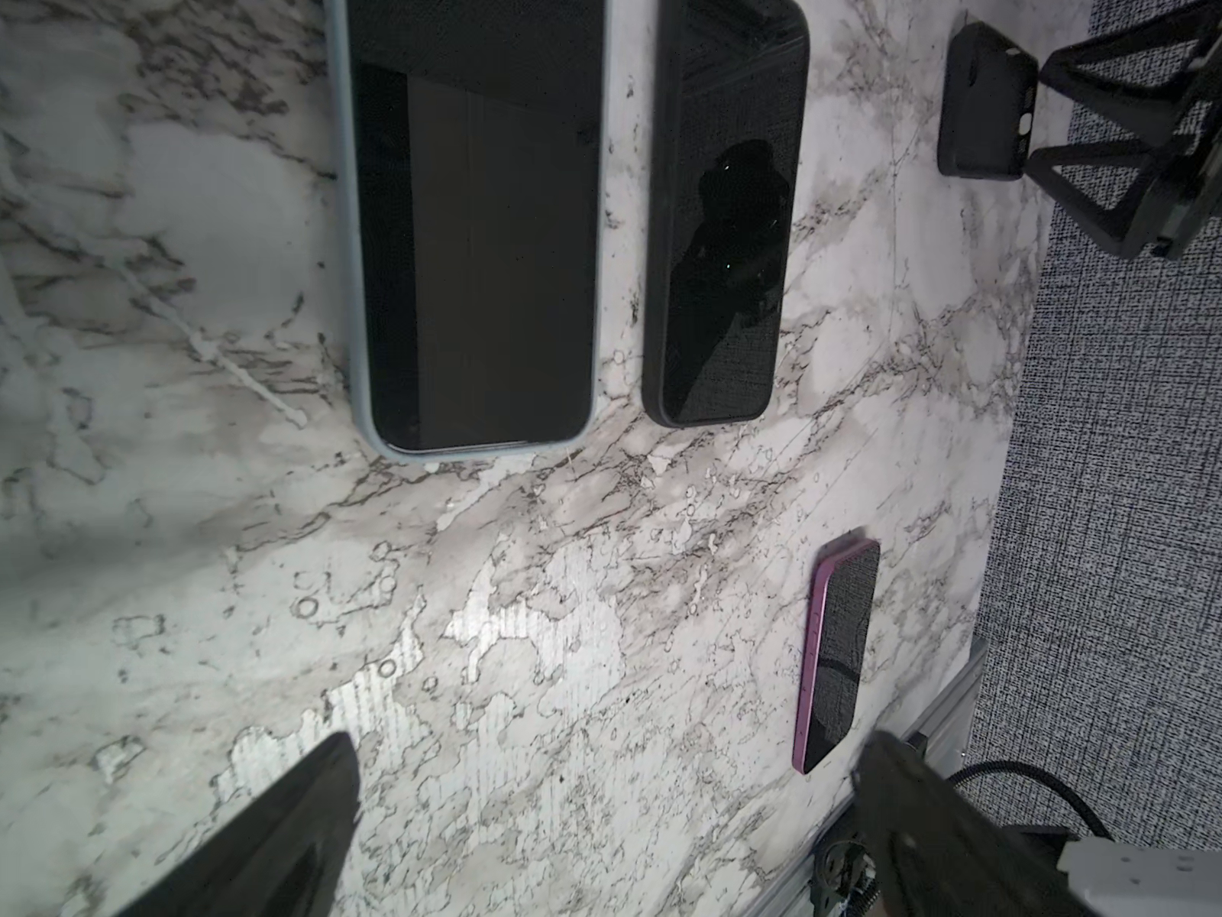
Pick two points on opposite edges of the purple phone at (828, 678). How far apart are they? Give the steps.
Actual size ≈ 15.0 cm
Edge pixels: (815, 765), (851, 541)
Size in pixels = √((851 − 815)² + (765 − 541)²) = 227 px
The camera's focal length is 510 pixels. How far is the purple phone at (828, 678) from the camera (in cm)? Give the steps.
Depth = focal length × actual size / size in pixels = 510 × 15.0 / 227 = 33.7 cm
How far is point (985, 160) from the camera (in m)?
0.35
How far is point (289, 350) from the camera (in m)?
0.12
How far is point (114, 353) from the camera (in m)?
0.10
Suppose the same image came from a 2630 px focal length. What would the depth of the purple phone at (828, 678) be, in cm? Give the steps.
Depth = focal length × actual size / size in pixels = 2630 × 15.0 / 227 = 173.8 cm
